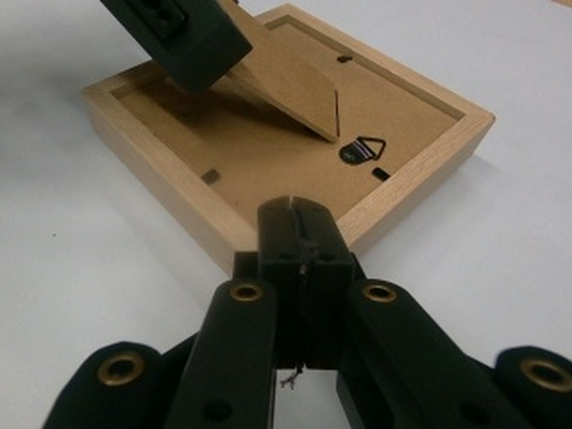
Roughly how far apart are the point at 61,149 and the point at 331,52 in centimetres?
13.4

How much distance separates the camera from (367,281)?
77mm

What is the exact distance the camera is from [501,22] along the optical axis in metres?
0.276

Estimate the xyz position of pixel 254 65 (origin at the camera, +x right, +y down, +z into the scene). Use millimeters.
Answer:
(-11, -51, 133)

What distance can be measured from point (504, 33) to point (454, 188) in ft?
0.512

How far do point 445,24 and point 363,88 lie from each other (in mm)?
143

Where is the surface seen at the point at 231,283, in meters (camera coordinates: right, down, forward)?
(-0.011, 0.013, 0.074)

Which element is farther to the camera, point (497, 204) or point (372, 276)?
point (497, 204)

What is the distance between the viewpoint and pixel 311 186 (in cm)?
13.6

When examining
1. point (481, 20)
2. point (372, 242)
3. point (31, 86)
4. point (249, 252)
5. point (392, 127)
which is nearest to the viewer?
point (249, 252)

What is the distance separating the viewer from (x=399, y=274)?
15.0 cm

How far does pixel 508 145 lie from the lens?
20.0 cm

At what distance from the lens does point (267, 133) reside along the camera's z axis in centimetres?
14.9

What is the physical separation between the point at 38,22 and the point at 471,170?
267 mm

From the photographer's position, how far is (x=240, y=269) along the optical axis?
0.275 feet

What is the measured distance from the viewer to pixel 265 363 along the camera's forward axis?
2.16 inches

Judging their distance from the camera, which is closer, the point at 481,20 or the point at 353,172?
the point at 353,172

